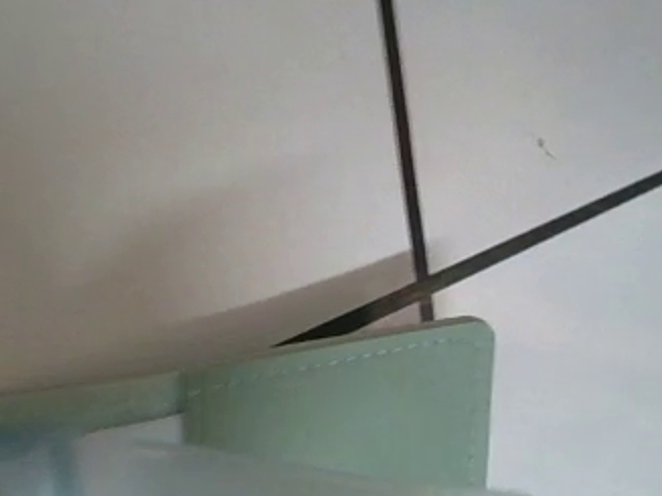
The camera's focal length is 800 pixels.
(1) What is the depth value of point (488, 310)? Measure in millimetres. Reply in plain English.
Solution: In this image, the depth of point (488, 310) is roughly 169 mm.
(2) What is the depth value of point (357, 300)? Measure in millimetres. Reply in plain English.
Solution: In this image, the depth of point (357, 300) is roughly 146 mm.
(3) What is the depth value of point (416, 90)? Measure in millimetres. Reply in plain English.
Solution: In this image, the depth of point (416, 90) is roughly 148 mm.
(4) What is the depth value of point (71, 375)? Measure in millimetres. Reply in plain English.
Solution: In this image, the depth of point (71, 375) is roughly 114 mm.
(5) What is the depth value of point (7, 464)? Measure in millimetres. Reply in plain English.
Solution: In this image, the depth of point (7, 464) is roughly 102 mm.
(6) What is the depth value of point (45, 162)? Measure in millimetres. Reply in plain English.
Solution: In this image, the depth of point (45, 162) is roughly 108 mm.
